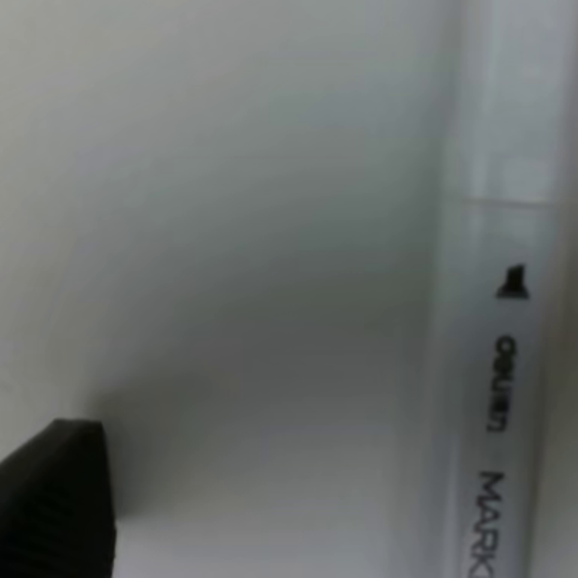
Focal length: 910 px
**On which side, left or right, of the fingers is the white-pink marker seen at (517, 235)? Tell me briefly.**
Relative to my fingers, the white-pink marker seen at (517, 235) is on my right.

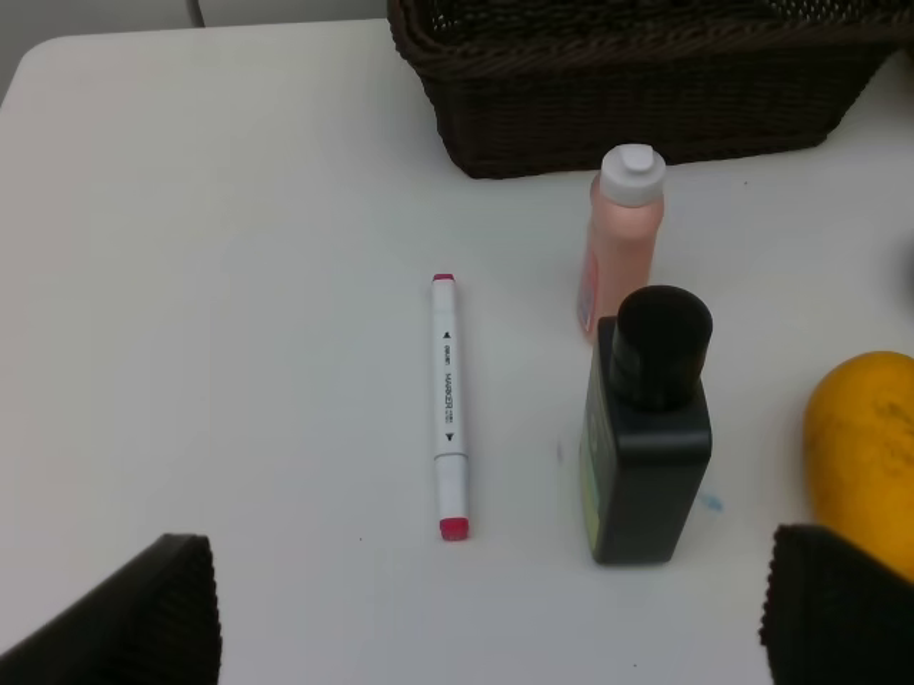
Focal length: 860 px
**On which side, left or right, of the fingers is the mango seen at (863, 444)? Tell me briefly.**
Relative to my fingers, the mango seen at (863, 444) is on my right.

